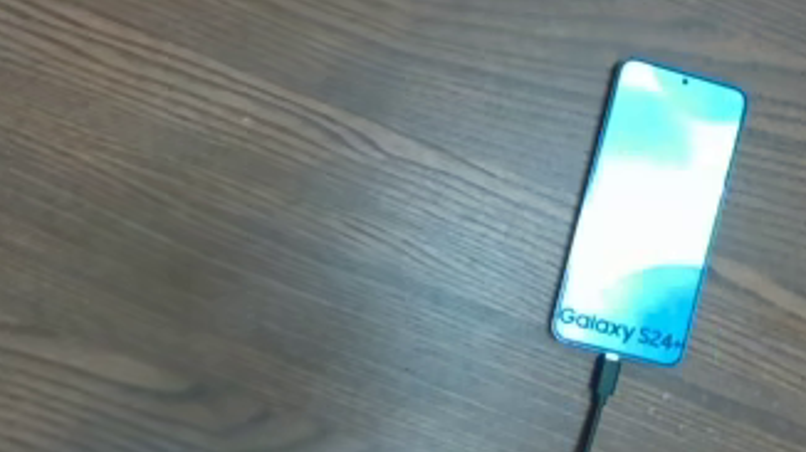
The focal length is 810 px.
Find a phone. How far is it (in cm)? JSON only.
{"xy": [671, 114], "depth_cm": 43.2}
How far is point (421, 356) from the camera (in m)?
0.43
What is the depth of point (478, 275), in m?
0.43
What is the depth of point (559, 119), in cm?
43.5
